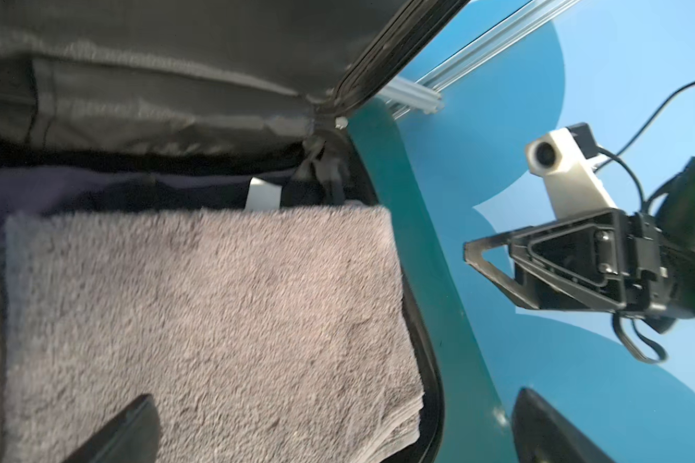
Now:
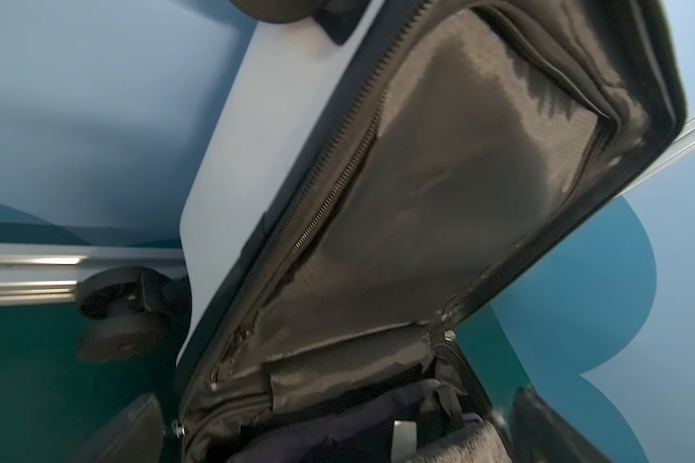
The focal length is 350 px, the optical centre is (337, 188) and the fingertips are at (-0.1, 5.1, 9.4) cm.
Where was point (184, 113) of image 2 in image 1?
out of view
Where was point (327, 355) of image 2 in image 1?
[151, 77]
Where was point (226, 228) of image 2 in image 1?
out of view
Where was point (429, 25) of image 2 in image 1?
out of view
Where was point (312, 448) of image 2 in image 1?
[122, 182]
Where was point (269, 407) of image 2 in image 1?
[35, 110]
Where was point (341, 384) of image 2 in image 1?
[173, 122]
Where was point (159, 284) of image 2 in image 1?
out of view
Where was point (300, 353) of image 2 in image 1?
[100, 62]
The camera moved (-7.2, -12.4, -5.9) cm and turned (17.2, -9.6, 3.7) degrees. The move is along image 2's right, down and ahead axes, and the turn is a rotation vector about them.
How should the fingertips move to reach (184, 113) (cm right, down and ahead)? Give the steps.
In image 1: out of view, so can't triangulate
Depth ~ 26.5 cm
Right of the camera ~ -11.6 cm
Down from the camera ~ -5.3 cm
From the fingertips = (right, down, depth) - fingertips = (-11.6, -5.3, 26.5) - (-0.1, 5.1, 9.4) = (-11.5, -10.4, 17.1) cm
Would the fingertips close on that exact spot? no
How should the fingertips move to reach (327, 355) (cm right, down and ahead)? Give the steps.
In image 1: (151, 77)
Lens distortion: small, but non-square pixels can throw off triangulation
Depth ~ 30.9 cm
Right of the camera ~ -0.9 cm
Down from the camera ~ 13.7 cm
From the fingertips = (right, down, depth) - fingertips = (-0.9, 13.7, 30.9) - (-0.1, 5.1, 9.4) = (-0.8, 8.6, 21.5) cm
Would the fingertips close on that exact spot? no
